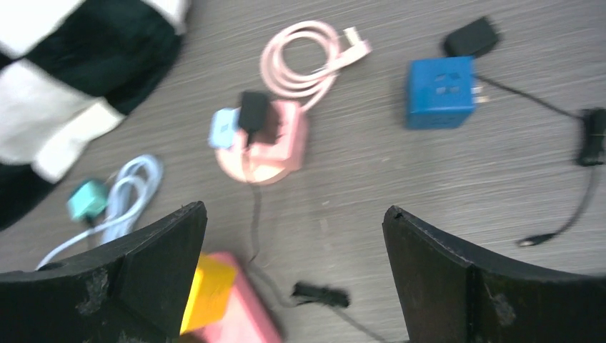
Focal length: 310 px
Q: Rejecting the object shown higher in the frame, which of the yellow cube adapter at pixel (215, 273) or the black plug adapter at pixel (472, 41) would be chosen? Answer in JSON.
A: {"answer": "the yellow cube adapter"}
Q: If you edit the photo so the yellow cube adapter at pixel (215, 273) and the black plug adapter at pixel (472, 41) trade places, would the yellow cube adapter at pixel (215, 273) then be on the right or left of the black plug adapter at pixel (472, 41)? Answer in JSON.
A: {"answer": "right"}
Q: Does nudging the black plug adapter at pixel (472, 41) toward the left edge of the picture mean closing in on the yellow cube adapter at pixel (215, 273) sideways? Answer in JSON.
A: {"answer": "yes"}
